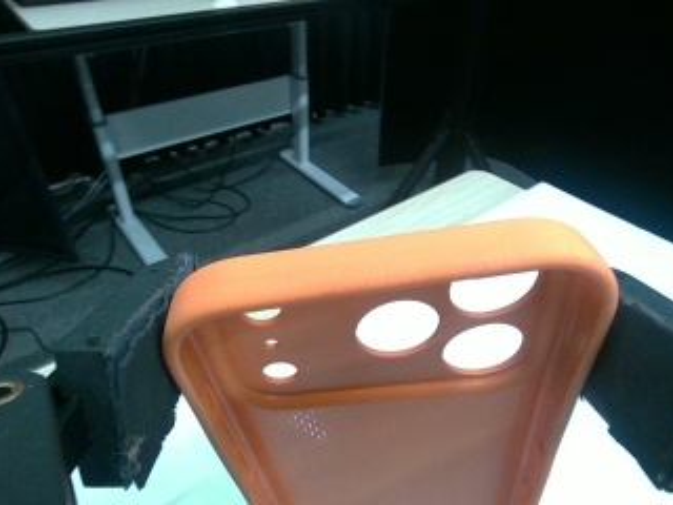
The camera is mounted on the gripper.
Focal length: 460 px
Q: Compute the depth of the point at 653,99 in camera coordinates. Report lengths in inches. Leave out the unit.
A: 43.2
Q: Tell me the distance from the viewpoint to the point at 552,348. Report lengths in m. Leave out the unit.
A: 0.080
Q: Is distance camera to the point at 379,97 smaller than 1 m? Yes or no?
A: No
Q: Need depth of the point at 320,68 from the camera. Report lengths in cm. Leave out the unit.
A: 218.1
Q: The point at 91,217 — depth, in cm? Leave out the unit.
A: 163.5
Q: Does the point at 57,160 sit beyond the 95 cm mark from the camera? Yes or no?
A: Yes
